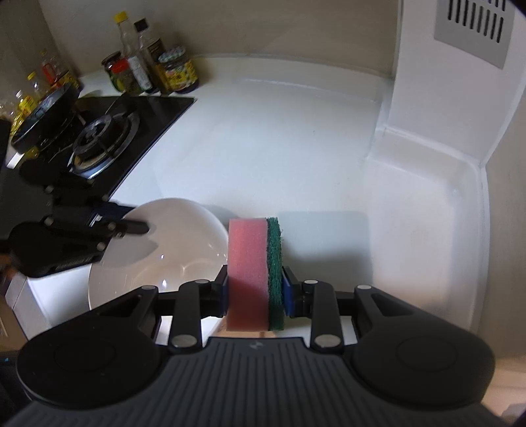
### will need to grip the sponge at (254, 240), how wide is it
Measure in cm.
2.7

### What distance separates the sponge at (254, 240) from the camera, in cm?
13.3

